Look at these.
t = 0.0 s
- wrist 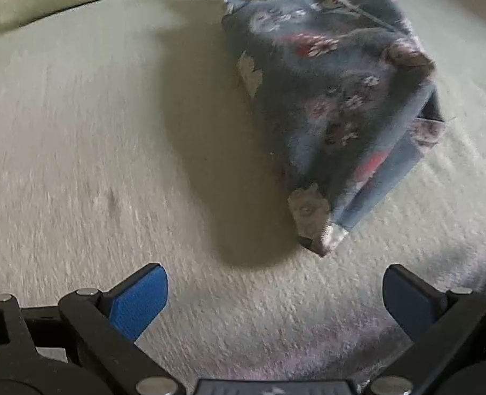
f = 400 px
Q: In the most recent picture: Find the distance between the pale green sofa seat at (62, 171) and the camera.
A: Roughly 32.2 cm from the viewpoint.
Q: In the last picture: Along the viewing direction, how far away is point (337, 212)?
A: I'd say 23.2 cm.
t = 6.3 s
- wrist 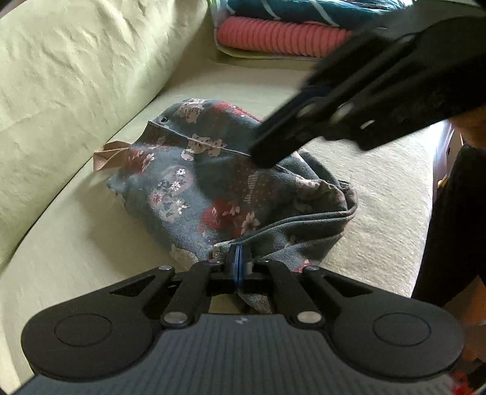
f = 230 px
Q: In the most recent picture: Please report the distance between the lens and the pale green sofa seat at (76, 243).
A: That's 26.7 cm.
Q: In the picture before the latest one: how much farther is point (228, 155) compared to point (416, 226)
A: Around 5.7 cm, I think.
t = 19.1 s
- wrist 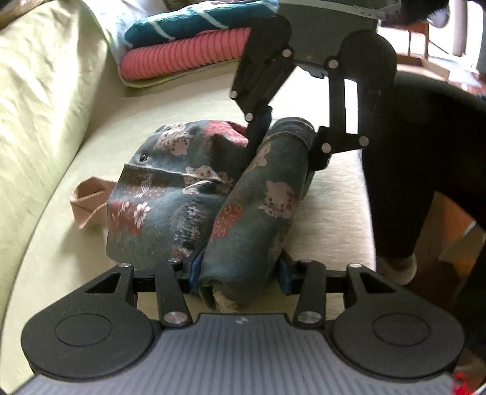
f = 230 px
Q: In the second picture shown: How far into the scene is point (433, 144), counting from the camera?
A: Approximately 22.8 cm.
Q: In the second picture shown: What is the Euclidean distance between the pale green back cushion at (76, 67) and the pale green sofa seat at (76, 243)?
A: About 36.2 cm.
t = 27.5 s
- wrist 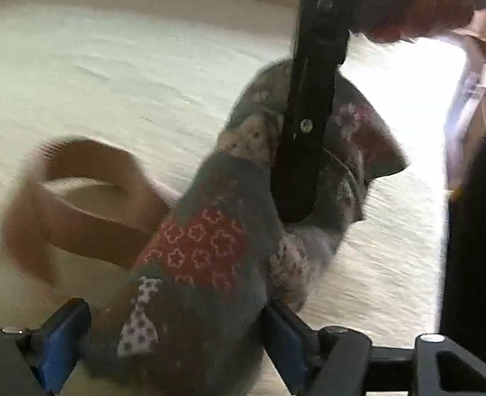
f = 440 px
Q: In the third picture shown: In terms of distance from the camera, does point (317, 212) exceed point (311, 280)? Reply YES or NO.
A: YES.
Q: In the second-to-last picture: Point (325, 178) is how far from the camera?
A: Depth: 21.9 cm.
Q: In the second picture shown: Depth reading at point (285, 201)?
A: Roughly 17.7 cm from the viewpoint.
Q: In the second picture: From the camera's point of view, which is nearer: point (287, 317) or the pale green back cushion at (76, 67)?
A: Looks like point (287, 317).
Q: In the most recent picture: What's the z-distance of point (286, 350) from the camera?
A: Approximately 11.8 cm.
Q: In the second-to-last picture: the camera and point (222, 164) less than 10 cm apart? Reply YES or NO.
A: NO.
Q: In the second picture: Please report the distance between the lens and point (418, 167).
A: 21.4 cm or so.
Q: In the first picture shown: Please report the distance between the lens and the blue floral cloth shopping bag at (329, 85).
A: 27.2 cm from the camera.
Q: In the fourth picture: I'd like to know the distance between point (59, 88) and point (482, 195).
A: Estimated: 37.0 cm.
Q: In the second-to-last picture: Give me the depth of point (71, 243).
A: Maybe 25.1 cm.
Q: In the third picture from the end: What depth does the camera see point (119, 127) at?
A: Roughly 46.4 cm.
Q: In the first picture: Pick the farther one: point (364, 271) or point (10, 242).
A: Farther: point (10, 242)
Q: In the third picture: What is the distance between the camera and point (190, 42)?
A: Roughly 47.4 cm from the viewpoint.
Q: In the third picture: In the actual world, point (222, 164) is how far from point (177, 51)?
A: Around 49.2 cm.
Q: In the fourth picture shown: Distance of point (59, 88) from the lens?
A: The depth is 33.5 cm.
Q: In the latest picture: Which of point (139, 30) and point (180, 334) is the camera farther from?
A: Point (139, 30), I'd say.
